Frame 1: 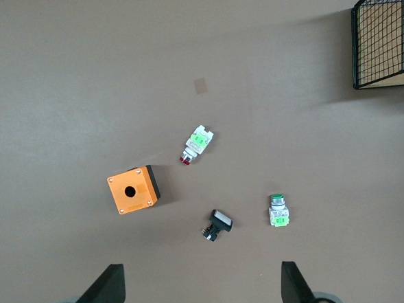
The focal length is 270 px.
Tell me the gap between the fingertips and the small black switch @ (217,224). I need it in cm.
approx. 39.0 cm
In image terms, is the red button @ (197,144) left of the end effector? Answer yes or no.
yes
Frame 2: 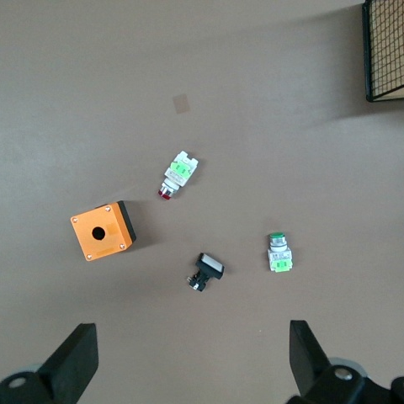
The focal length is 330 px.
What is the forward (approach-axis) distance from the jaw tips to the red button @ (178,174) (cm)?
approx. 38.3 cm
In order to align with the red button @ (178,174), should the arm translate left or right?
left
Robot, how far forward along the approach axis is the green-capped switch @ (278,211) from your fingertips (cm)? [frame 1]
approx. 37.9 cm
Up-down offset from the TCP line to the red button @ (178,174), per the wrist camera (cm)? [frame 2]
up by 8.0 cm
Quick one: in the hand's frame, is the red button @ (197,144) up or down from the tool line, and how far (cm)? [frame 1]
up by 7.7 cm
